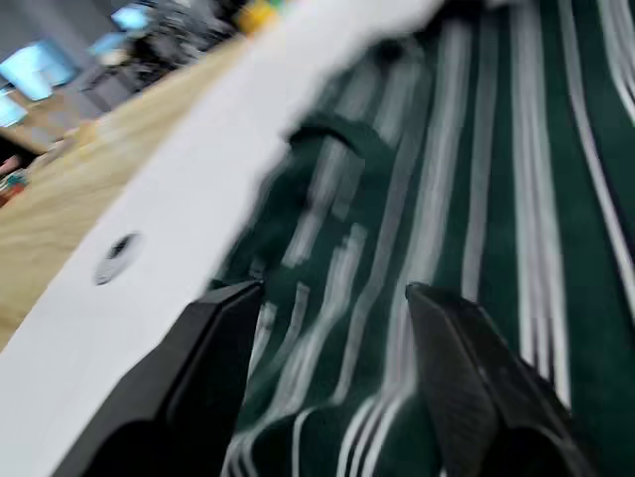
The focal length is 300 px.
Find the distance between the spot at pixel (309, 301) and the camera.
A. 46.5 cm B. 26.1 cm C. 8.2 cm D. 14.7 cm

D

How far are the spot at pixel (309, 301) and the spot at pixel (362, 348) from each other?
A. 3.9 cm B. 1.4 cm C. 6.3 cm D. 2.4 cm

A

Quick one: depth of the spot at pixel (235, 370)?
A. 5.3 cm B. 7.7 cm

B

